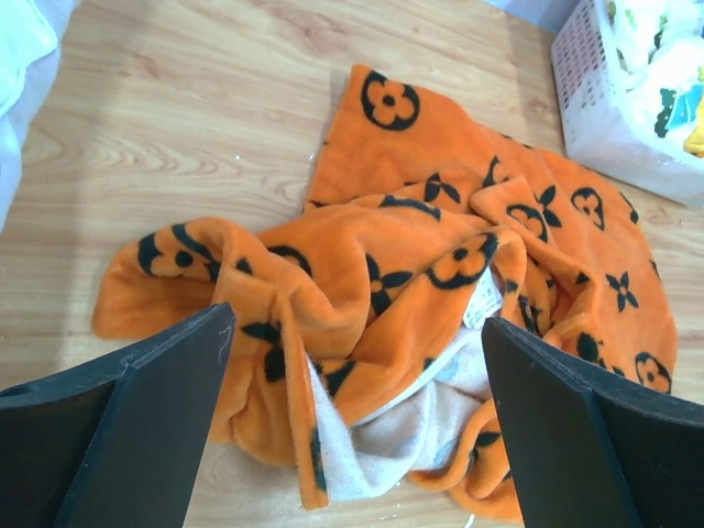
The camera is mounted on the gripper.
Q: Pixel (299, 279) or pixel (130, 187): which one is farther away from the camera? Return JSON.
A: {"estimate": "pixel (130, 187)"}
Q: If I drew a straight line from pixel (299, 279) to pixel (476, 333), how long would it be in m? Return JSON.
A: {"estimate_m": 0.152}
Q: Identify the one closer to the camera: pixel (604, 344) or pixel (534, 354). Return JSON.
A: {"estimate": "pixel (534, 354)"}
Q: What's the depth of pixel (476, 333) in this frame in m? Return JSON.
A: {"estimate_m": 0.329}
Q: Pixel (191, 183) is how far from the camera in m? Return JSON.
A: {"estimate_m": 0.323}
